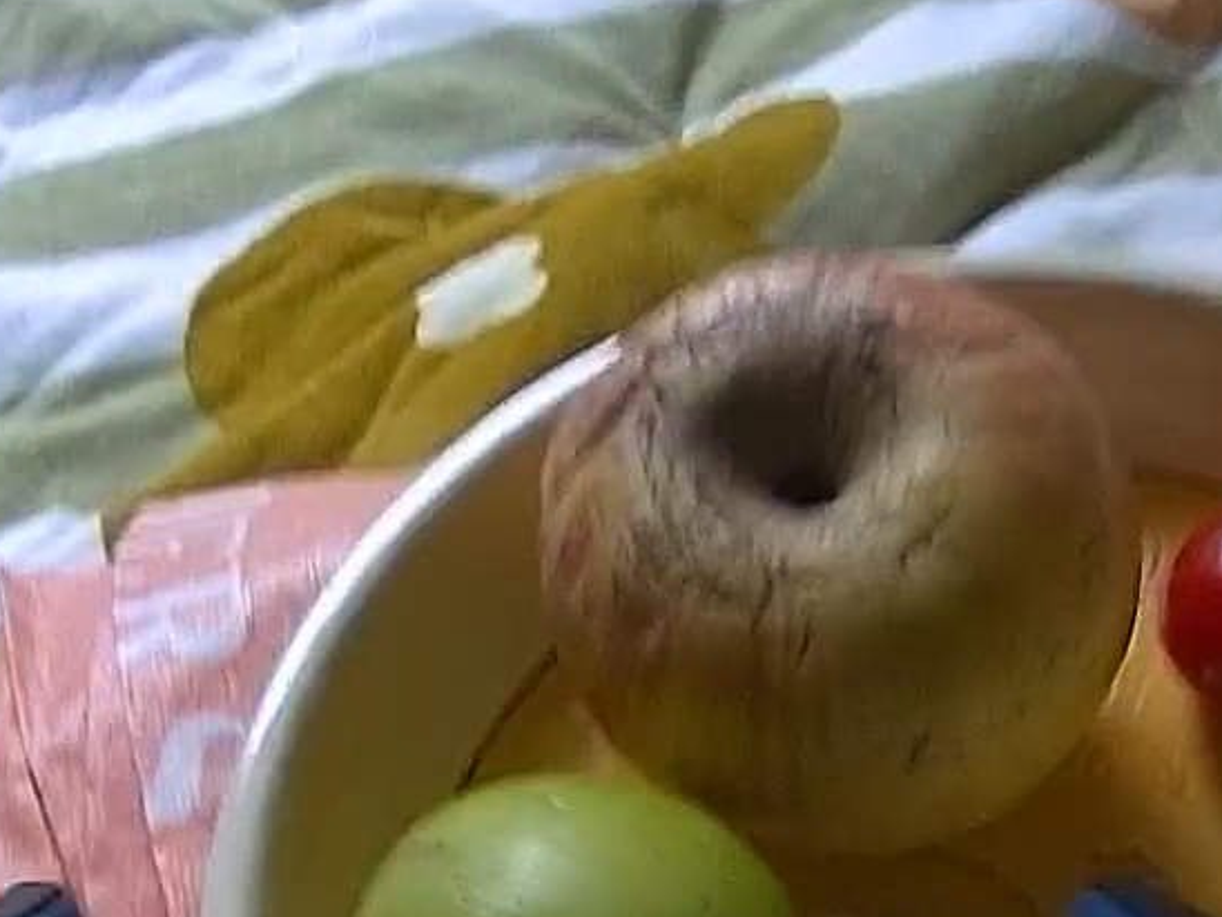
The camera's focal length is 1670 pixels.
**If the camera turned away from the wrinkled yellowish apple by mistake, from which edge of the view would the wrinkled yellowish apple leave, left or right?**
right

**Turn this picture through a full turn: is the wrinkled yellowish apple then on the right or left of it?**
right

